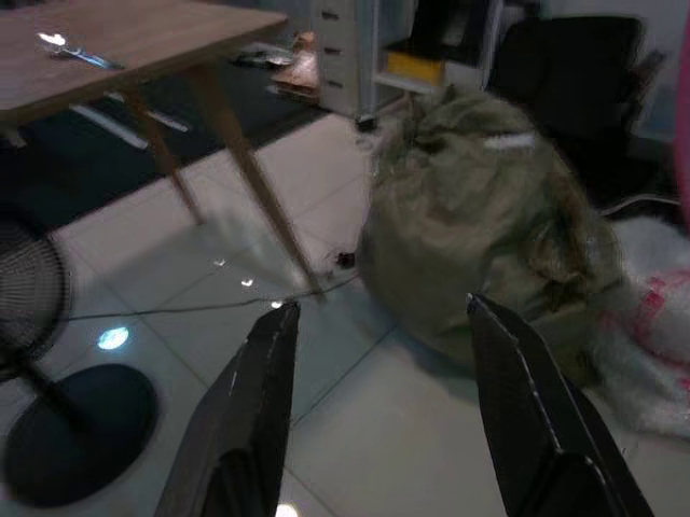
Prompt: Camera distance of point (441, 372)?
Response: approx. 0.991 meters

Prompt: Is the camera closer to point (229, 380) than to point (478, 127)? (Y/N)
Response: Y

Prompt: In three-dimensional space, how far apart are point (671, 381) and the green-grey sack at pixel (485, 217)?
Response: approx. 0.490 meters

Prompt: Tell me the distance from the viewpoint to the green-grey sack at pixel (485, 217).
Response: approx. 0.760 meters

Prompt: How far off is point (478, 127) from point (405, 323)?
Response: approx. 0.417 meters

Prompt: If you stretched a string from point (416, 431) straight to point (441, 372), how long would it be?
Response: approx. 0.156 meters

